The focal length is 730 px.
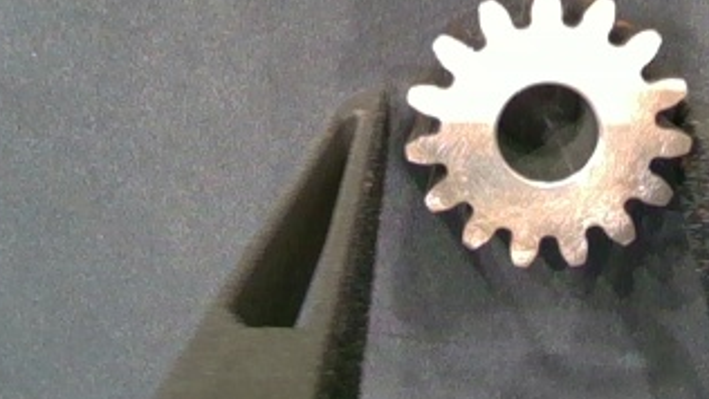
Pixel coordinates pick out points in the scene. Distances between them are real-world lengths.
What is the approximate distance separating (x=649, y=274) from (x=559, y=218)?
3.1cm

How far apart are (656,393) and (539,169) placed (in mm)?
55

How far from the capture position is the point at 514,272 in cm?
13.6

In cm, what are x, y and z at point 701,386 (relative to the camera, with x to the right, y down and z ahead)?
(6.8, 3.7, 13.8)

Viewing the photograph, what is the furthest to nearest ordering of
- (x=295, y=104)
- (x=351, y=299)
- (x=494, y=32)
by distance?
(x=295, y=104) → (x=494, y=32) → (x=351, y=299)

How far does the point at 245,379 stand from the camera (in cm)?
7.4

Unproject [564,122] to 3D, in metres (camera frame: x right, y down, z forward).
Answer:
(0.036, -0.013, 0.119)

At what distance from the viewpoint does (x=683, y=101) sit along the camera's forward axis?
0.386 ft

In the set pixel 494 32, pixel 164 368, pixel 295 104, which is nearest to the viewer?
pixel 494 32

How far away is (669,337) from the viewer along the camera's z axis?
5.34 inches

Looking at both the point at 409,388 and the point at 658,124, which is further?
the point at 409,388

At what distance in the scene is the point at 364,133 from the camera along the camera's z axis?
11.0 centimetres

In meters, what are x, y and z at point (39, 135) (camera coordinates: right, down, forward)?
(-0.056, -0.012, 0.142)

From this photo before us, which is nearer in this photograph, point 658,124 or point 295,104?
point 658,124

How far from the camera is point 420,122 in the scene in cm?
12.6

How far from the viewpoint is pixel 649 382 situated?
139 millimetres

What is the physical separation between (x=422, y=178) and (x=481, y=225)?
2.0 centimetres

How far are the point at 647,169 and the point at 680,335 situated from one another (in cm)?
4.3

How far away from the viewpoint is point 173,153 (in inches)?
5.47

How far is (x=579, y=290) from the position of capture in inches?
5.31

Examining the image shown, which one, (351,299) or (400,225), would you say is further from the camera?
(400,225)

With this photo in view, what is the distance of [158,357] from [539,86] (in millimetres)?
91

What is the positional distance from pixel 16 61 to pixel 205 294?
54mm
